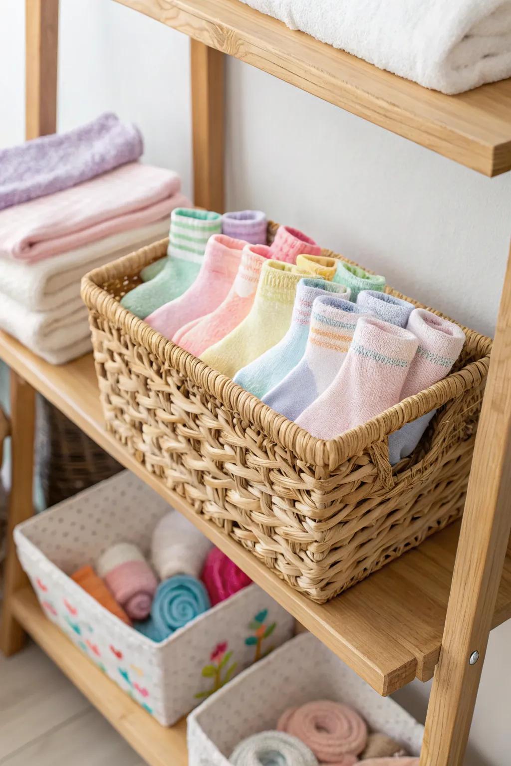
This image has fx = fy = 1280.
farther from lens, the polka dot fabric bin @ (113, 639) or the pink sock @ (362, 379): the polka dot fabric bin
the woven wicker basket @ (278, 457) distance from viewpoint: 0.936 m
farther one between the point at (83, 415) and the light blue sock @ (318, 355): the point at (83, 415)
